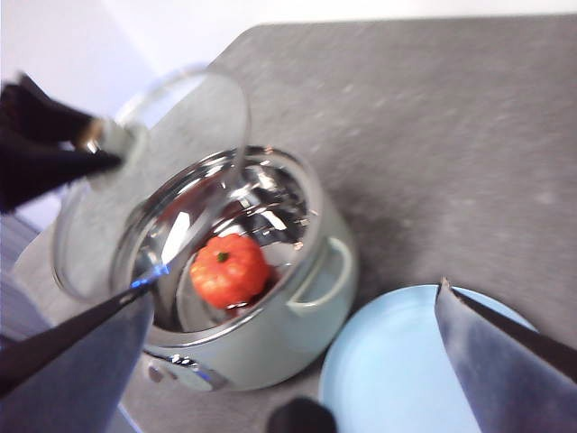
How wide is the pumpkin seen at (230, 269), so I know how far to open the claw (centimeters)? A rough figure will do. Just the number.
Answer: 8
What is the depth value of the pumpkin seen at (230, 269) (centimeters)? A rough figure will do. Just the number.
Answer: 40
